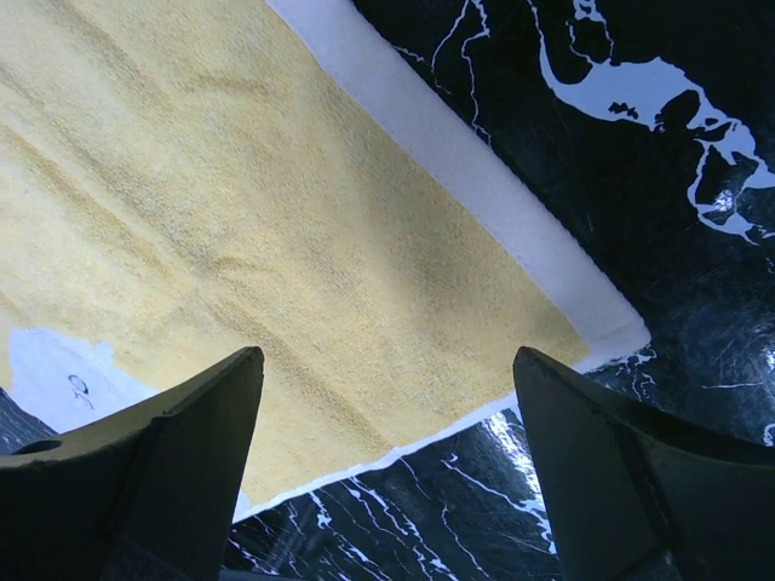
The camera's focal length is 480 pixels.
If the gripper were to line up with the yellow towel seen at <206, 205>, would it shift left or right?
To reach the yellow towel seen at <206, 205>, the hand has to go left.
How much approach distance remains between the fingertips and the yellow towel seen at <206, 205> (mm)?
Along the gripper's pointing direction, the yellow towel seen at <206, 205> lies ahead of the fingertips by 64 millimetres.
